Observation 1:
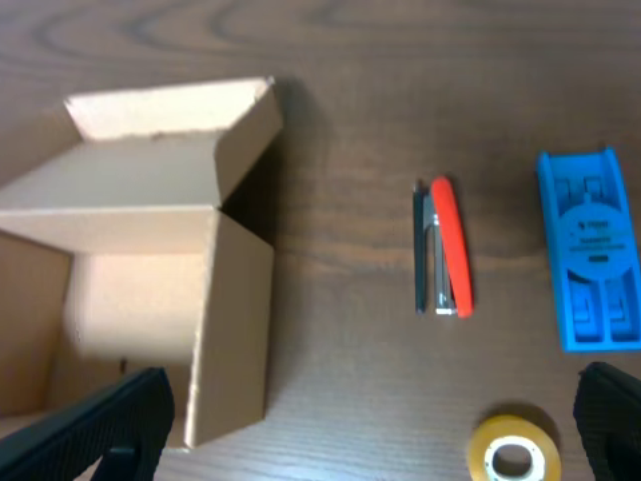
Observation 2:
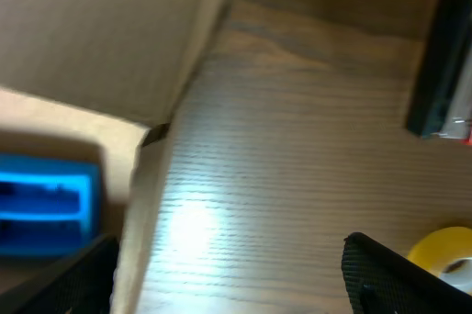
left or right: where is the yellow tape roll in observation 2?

right

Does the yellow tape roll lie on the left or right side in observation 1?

right

